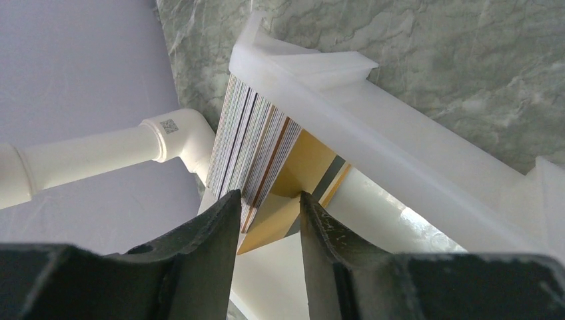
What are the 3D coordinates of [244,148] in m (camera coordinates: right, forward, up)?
(-0.017, 0.131, 0.006)

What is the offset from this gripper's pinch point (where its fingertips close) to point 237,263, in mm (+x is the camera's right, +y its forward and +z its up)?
(-19, 10, -39)

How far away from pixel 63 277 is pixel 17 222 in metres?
0.234

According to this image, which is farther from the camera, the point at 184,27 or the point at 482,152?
the point at 184,27

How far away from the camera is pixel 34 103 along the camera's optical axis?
0.675ft

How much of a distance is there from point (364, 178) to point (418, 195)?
9.3 centimetres

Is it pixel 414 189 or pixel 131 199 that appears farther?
pixel 131 199

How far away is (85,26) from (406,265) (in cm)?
29.3

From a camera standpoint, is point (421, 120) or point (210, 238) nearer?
point (210, 238)

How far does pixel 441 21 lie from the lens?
12.2 cm

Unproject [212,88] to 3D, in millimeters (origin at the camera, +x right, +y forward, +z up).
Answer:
(-55, 226, 58)

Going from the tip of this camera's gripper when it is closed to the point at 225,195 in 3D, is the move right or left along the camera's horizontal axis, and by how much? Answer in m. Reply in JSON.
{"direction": "left", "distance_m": 0.019}

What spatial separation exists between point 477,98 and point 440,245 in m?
0.078

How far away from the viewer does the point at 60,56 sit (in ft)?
0.723

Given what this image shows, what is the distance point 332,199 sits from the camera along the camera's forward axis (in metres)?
0.188

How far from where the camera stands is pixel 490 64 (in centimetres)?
11.7

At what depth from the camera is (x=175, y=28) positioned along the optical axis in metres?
0.230

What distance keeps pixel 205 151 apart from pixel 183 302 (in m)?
0.166

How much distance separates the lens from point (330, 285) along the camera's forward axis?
2.34 inches

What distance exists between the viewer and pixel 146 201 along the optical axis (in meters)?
0.270

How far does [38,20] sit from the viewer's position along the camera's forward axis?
0.211 meters

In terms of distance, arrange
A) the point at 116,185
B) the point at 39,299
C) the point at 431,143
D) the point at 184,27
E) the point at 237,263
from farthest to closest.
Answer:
the point at 116,185
the point at 184,27
the point at 237,263
the point at 431,143
the point at 39,299

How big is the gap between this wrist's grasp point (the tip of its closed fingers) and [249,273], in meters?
0.046

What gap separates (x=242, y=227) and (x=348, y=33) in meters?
0.114

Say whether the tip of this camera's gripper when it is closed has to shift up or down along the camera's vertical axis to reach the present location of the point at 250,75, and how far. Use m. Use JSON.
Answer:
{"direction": "up", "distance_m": 0.048}

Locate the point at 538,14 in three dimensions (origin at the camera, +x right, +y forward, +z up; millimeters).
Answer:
(94, 104, 54)

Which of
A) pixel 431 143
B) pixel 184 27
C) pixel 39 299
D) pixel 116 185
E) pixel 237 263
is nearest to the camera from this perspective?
pixel 39 299
